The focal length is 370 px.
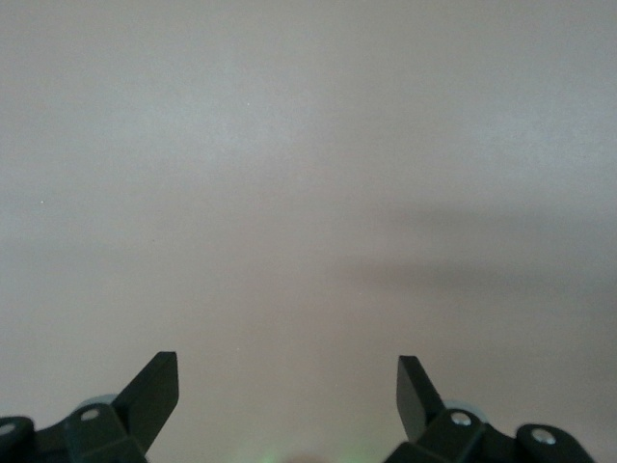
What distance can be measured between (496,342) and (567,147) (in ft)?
1.067

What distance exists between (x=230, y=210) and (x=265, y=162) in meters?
0.096

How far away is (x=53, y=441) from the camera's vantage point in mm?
100

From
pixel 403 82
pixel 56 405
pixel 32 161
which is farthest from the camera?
pixel 56 405

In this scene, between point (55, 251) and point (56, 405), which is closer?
point (55, 251)

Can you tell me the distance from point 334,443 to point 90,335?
1.566 ft

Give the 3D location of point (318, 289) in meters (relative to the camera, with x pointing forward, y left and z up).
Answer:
(0.618, -0.012, -0.089)

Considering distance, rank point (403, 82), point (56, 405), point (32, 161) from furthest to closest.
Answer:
point (56, 405) → point (32, 161) → point (403, 82)

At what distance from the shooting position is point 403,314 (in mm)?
617

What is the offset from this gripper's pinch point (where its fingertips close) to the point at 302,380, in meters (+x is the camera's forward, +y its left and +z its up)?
(0.486, 0.006, -0.190)

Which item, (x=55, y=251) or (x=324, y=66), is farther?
(x=55, y=251)

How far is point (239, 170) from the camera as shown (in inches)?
23.20

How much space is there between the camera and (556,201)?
0.569 metres

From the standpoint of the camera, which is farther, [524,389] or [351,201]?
[524,389]

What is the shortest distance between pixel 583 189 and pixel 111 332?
81.0cm

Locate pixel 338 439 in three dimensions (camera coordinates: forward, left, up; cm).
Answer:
(66.8, -4.9, -36.6)

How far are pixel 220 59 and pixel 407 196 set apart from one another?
13.88 inches

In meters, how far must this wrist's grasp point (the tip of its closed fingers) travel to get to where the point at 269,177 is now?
0.455

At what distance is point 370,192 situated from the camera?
22.97 inches

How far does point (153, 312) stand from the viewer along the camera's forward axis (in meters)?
0.643

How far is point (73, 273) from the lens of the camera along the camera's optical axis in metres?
0.639

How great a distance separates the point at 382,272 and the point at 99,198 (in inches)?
18.86

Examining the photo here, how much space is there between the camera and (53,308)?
2.143 feet

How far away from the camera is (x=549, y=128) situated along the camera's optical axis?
0.551 metres

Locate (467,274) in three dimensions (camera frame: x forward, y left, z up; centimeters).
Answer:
(59.8, -25.0, -6.2)

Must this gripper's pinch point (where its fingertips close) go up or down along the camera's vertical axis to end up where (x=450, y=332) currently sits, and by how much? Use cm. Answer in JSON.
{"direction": "down", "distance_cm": 9.8}

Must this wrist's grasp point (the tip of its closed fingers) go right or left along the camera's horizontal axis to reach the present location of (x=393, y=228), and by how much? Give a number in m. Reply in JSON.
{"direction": "right", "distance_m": 0.140}
